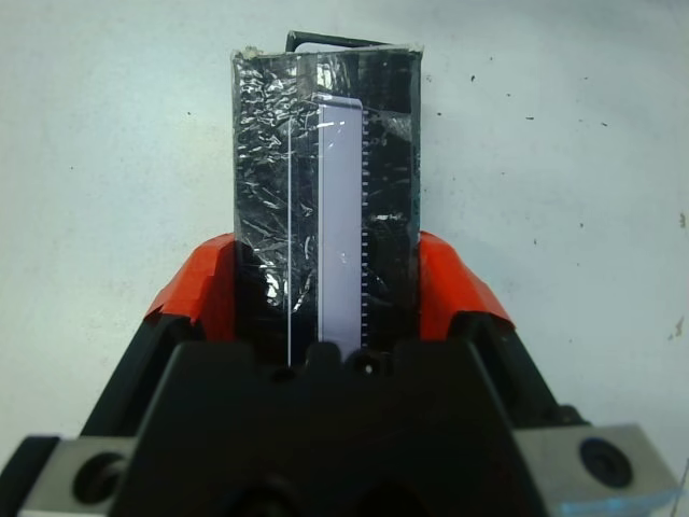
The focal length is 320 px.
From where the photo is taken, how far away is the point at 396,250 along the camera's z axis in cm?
10.7

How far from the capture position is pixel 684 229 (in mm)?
162

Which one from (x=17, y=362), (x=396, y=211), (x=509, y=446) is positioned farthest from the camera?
(x=17, y=362)

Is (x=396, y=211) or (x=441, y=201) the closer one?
(x=396, y=211)

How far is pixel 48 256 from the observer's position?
0.153 meters

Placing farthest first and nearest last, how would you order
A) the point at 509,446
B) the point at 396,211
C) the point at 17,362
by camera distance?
the point at 17,362
the point at 396,211
the point at 509,446

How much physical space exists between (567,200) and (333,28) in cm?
14.7

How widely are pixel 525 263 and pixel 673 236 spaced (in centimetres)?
8.3

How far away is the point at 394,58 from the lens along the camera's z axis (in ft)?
0.346

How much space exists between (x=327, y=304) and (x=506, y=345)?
5.2 centimetres

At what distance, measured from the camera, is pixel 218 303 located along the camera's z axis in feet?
0.308

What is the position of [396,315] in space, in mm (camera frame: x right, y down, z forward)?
(24, 15, 107)

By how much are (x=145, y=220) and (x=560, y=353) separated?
0.210m

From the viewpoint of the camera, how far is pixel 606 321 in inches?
6.19

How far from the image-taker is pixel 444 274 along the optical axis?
96 millimetres

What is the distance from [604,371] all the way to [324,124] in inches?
6.86

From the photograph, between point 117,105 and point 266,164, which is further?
point 117,105

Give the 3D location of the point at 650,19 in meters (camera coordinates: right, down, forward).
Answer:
(0.188, -0.144, 0.172)

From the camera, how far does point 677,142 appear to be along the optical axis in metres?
0.166

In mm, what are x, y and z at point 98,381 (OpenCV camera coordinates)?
(-105, 51, 150)

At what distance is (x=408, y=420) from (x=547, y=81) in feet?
0.651

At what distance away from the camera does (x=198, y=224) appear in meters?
0.156

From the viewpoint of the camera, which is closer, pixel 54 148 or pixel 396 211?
pixel 396 211
